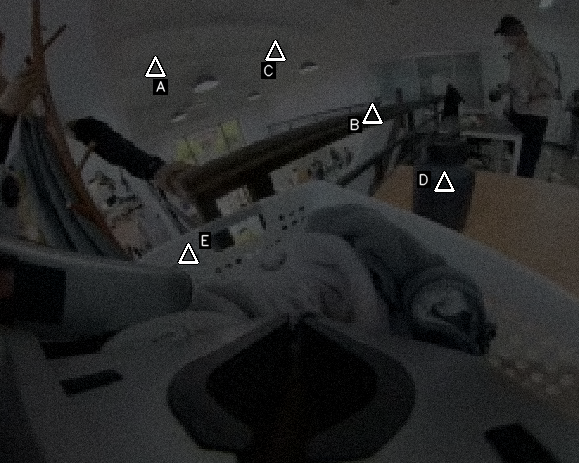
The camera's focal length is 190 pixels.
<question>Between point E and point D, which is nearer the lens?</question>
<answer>Point E.</answer>
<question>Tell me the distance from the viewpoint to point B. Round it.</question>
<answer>73 cm.</answer>
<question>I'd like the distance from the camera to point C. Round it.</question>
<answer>431 cm.</answer>
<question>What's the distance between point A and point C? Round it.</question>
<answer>336 cm.</answer>
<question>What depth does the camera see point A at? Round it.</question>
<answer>286 cm.</answer>
